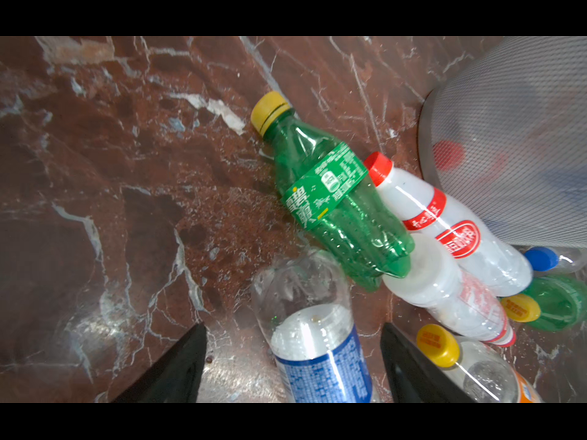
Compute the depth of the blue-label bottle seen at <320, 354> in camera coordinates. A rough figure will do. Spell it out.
Four inches.
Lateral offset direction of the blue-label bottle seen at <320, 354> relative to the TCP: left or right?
Right.
